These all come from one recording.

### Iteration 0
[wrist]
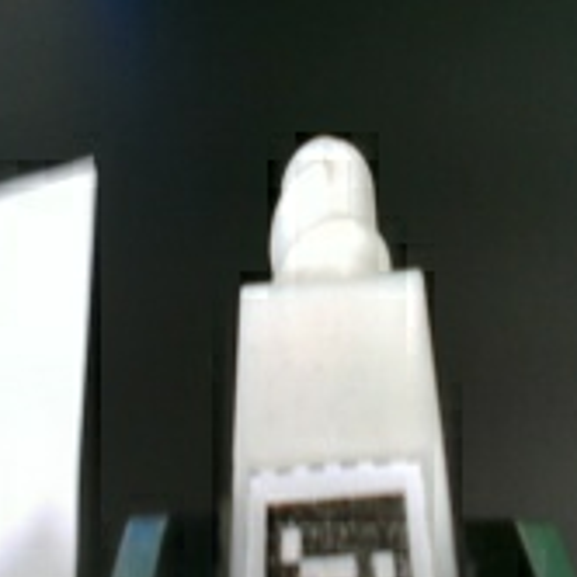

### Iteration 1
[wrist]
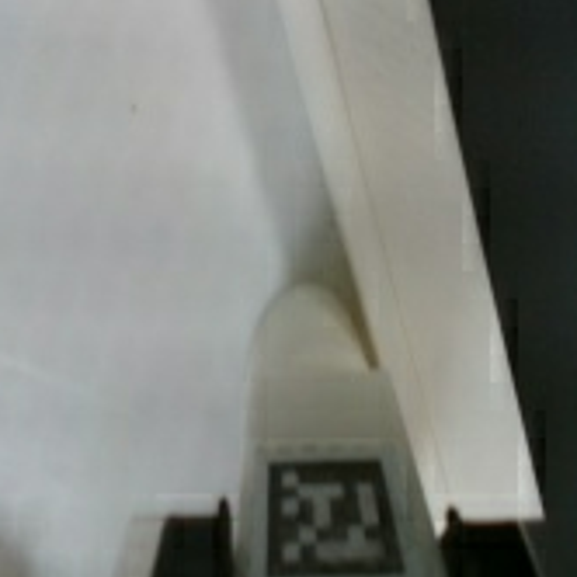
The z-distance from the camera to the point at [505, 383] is 0.129 m.
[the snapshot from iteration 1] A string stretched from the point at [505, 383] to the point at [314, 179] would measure 0.055 m.
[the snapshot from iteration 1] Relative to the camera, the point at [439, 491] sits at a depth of 0.132 m.
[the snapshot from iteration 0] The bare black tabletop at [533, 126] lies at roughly 0.209 m from the camera.
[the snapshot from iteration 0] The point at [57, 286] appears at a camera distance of 0.201 m.
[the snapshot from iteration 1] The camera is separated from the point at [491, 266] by 0.155 m.
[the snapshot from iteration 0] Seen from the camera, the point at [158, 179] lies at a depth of 0.217 m.
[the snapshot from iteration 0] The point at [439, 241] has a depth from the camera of 0.194 m.
